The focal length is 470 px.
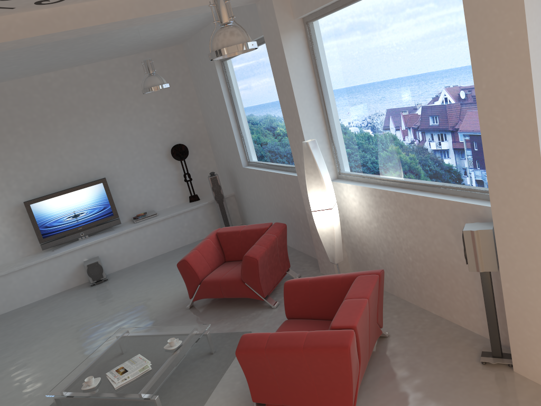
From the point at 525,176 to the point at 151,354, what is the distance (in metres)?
3.50

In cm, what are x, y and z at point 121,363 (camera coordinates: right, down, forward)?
(-140, 151, 442)

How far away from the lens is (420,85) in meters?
3.82

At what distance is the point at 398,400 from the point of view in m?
3.47

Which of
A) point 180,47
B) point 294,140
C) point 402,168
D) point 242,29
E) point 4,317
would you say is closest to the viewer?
point 242,29

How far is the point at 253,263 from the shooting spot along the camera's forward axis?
5.24 m

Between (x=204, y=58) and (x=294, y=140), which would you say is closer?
(x=294, y=140)

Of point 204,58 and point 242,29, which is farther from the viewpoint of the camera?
point 204,58

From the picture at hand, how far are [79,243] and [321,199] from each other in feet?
16.3

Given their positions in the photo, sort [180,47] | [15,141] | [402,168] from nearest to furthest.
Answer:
1. [402,168]
2. [15,141]
3. [180,47]

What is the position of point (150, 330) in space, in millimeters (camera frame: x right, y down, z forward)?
(-1267, 1345, 4939)

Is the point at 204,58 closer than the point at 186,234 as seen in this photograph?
Yes

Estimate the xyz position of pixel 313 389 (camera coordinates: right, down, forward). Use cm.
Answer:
(31, 134, 336)

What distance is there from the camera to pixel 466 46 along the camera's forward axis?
3.30 metres

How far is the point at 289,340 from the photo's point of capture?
131 inches

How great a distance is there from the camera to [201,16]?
6.33 meters

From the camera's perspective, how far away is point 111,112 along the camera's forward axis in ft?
27.5

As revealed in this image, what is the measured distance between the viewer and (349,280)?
400 centimetres

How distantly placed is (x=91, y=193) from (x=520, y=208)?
7.03m

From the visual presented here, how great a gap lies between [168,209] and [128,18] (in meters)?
4.94

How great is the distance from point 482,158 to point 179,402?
322 cm

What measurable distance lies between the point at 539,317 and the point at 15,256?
788 cm

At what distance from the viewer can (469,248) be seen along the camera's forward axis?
132 inches
